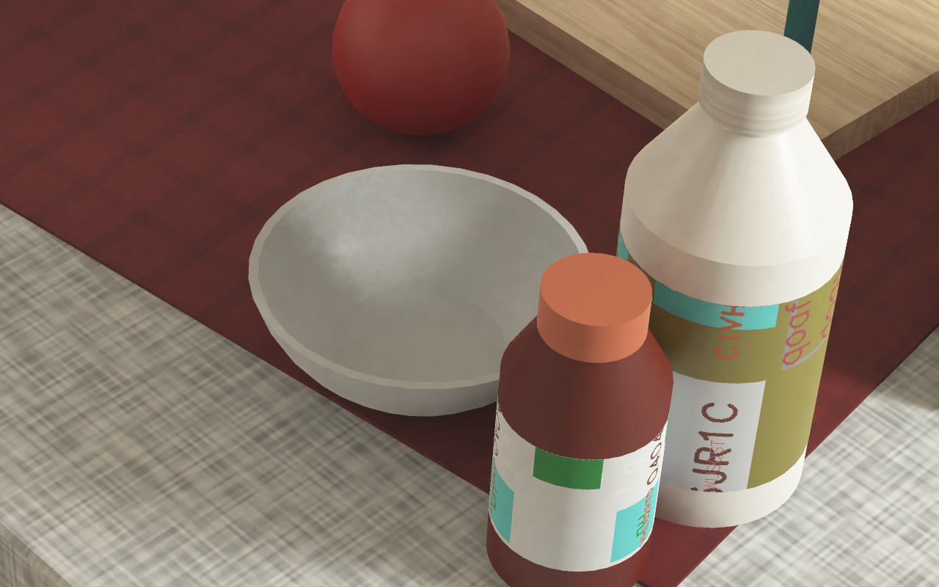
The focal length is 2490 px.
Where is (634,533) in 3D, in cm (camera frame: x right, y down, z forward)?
(4.6, 6.8, 70.0)

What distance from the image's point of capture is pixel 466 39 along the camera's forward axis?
84.0 centimetres

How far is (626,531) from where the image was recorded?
2.284 feet

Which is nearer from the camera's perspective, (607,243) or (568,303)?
(568,303)

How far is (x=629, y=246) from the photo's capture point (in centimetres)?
69.4

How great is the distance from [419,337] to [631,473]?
0.422ft

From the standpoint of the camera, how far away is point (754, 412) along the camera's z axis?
0.708m

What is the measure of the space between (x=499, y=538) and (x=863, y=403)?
142 mm

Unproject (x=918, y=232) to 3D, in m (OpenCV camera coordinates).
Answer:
(0.153, -0.021, 0.848)

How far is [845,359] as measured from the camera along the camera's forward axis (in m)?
0.797

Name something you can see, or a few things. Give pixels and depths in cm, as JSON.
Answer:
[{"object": "bowl", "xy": [406, 282], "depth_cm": 80.6}]

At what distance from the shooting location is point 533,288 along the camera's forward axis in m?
0.792

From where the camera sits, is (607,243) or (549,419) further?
(607,243)

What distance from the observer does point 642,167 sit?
69.1cm

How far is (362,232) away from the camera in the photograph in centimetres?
80.4

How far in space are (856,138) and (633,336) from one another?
9.74 inches

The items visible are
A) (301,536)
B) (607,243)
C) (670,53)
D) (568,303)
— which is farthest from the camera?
(670,53)

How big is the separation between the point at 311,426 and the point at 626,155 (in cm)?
17.4
